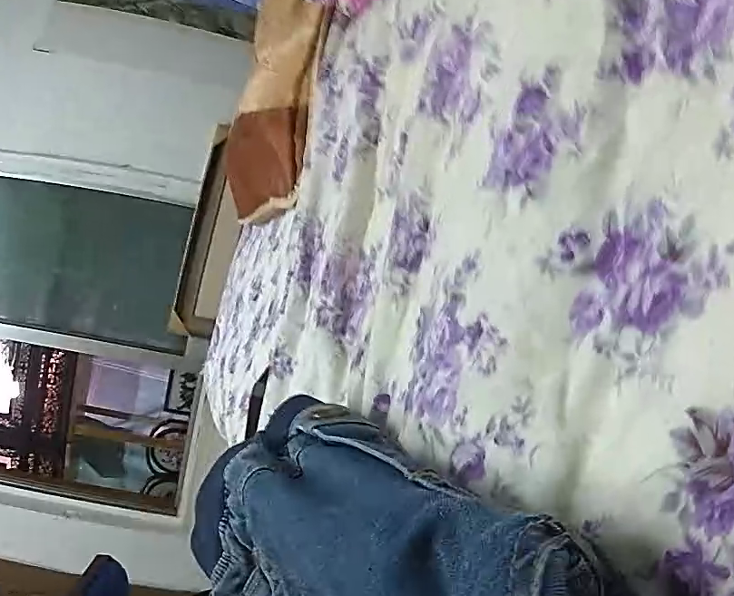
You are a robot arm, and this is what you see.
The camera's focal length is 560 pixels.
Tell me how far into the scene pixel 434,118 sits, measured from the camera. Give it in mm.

296

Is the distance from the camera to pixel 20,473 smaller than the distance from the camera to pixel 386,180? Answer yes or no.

No.

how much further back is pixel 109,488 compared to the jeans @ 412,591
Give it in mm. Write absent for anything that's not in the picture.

1642

